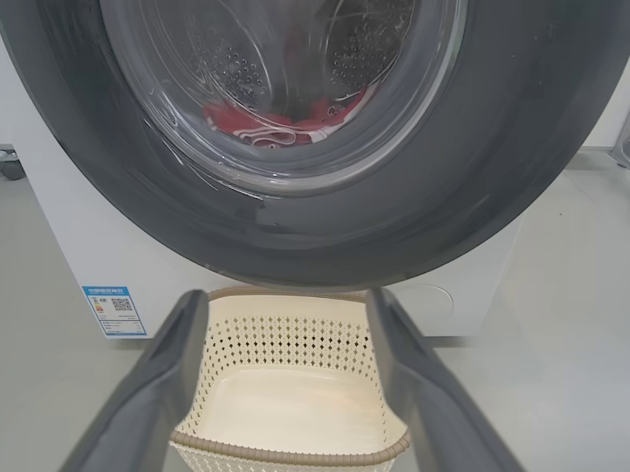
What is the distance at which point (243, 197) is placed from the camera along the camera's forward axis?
42.9 cm

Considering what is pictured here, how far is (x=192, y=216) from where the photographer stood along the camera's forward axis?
0.433 meters

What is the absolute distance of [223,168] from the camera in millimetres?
442

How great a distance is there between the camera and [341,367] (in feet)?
1.917

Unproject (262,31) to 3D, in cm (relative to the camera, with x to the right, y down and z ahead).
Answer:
(-5.5, -21.4, 43.1)

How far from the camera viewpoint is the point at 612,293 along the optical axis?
30.86 inches

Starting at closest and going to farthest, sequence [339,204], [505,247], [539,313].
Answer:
[339,204] < [505,247] < [539,313]

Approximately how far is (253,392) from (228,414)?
0.157 ft

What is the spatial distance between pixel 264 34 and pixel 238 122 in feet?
0.319

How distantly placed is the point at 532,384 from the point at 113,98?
66.6 cm

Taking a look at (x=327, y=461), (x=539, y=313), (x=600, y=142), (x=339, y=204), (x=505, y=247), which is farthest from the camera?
(x=600, y=142)

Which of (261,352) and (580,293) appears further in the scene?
(580,293)

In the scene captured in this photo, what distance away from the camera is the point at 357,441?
505 millimetres

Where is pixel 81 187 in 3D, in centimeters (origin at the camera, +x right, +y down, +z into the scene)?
(-27.7, -5.7, 45.9)

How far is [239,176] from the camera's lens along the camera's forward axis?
17.41 inches

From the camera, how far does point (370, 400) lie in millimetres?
553

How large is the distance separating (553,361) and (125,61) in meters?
0.716

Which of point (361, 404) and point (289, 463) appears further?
point (361, 404)

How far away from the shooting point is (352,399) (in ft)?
1.838

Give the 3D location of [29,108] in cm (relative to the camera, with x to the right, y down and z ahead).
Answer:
(-30.1, -13.6, 40.4)

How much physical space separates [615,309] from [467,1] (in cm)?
65.3

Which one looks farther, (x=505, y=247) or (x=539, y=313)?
(x=539, y=313)

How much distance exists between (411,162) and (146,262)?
355 millimetres
